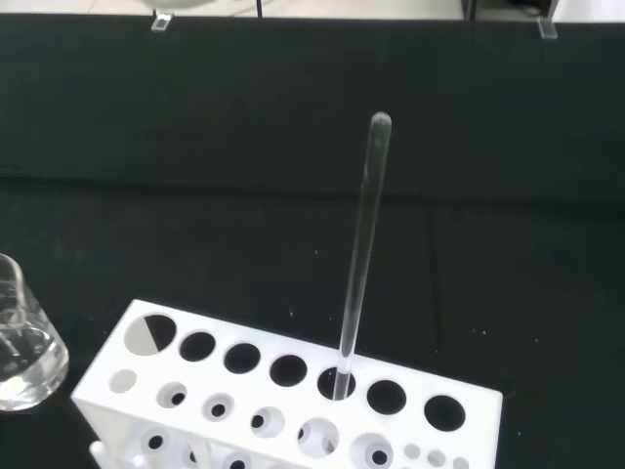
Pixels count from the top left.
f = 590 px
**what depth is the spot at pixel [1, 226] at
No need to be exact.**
Approximately 22 inches.

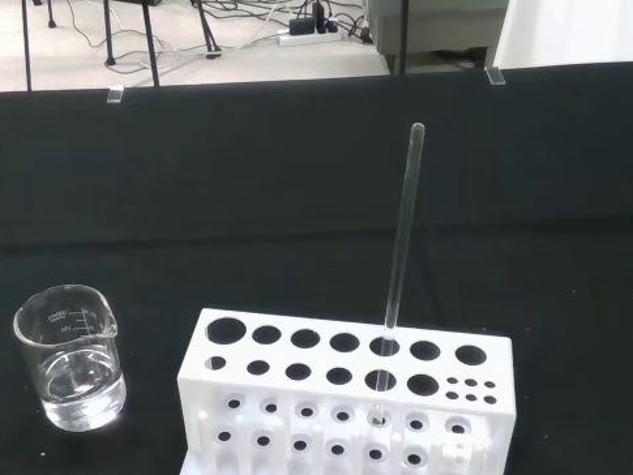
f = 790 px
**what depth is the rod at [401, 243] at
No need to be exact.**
Approximately 21 inches.

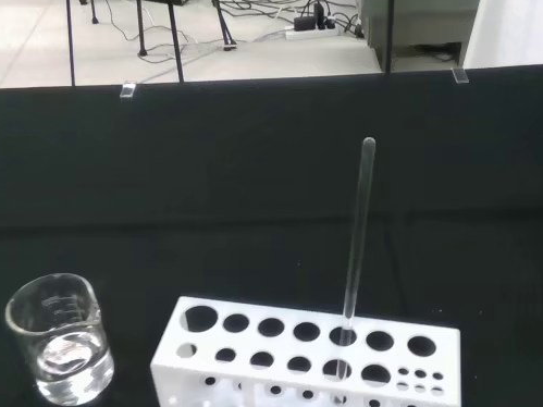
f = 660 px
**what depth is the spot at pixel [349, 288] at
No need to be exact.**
Approximately 19 inches.

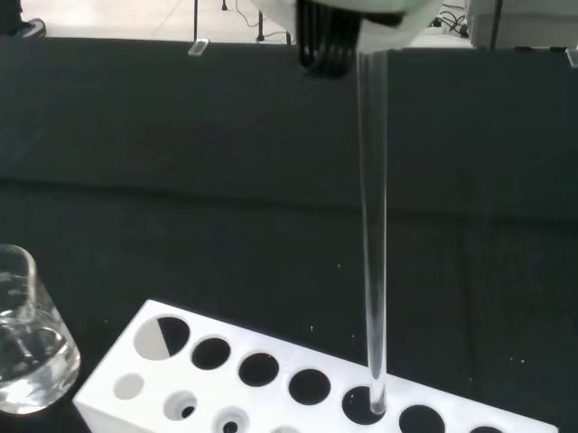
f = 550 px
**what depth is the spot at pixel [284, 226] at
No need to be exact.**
Approximately 20 inches.

